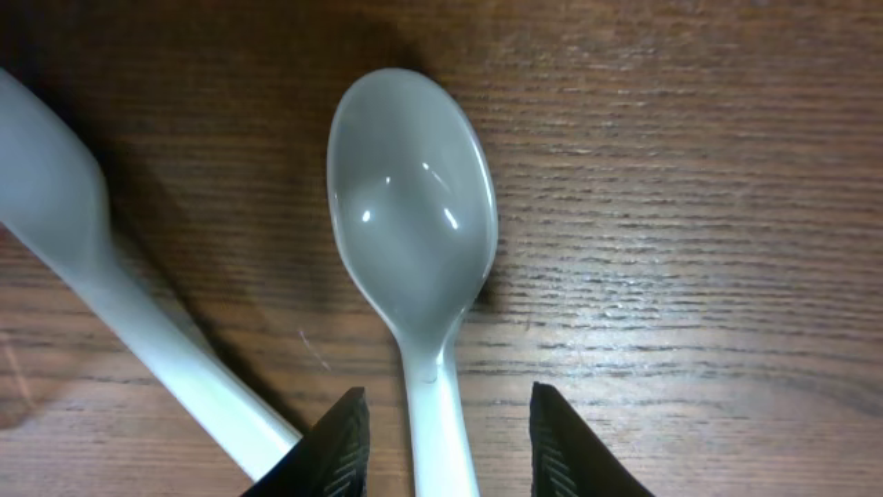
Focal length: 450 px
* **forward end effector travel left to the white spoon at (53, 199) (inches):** 0.4
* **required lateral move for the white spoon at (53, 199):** left
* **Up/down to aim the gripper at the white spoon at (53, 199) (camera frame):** up
